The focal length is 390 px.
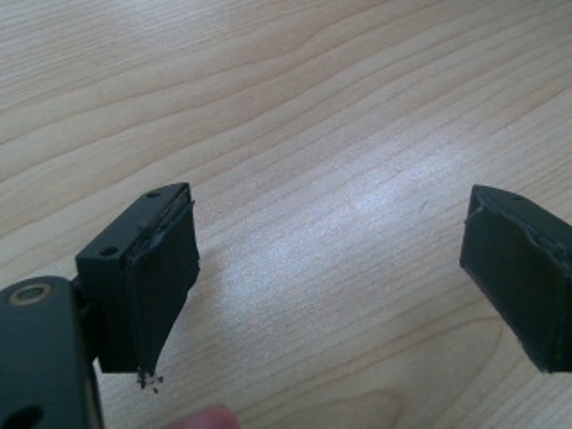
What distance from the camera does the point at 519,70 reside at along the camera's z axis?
0.508 ft

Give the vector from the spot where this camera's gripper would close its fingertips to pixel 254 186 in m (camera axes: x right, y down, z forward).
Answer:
(-0.021, -0.005, 0.024)

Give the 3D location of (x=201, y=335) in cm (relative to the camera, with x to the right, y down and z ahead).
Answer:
(-2.4, 3.5, 11.3)

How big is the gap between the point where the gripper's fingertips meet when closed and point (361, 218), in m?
0.026

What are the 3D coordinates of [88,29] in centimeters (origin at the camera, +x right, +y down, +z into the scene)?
(-7.8, -7.3, 15.7)

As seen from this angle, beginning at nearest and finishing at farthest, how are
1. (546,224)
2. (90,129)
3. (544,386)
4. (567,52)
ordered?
(546,224)
(544,386)
(90,129)
(567,52)

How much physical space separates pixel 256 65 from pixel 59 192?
83mm

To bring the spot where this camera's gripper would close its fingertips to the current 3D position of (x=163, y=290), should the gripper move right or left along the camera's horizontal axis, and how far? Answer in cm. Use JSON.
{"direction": "left", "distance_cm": 3.6}

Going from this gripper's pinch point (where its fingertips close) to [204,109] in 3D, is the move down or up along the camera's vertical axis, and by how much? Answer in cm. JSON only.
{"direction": "up", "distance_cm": 3.4}

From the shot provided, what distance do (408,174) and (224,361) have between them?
86 mm

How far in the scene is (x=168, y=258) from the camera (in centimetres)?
8.6

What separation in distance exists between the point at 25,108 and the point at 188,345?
104 mm

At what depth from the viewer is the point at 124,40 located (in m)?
0.155

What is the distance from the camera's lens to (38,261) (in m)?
0.120

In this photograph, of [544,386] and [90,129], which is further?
[90,129]

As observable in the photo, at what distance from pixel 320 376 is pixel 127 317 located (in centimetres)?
6.0

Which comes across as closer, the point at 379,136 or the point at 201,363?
the point at 201,363

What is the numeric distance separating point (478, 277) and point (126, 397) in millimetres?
98

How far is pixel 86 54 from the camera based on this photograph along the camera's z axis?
0.152 metres

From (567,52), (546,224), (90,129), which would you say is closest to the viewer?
(546,224)

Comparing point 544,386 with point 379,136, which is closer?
point 544,386

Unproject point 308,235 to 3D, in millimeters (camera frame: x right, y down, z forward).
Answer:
(7, 7, 125)

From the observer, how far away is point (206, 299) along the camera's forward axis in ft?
0.384

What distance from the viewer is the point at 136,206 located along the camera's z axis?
88 millimetres

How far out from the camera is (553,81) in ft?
0.504

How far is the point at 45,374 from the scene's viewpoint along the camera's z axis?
53 mm

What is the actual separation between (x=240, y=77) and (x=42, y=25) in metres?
0.082
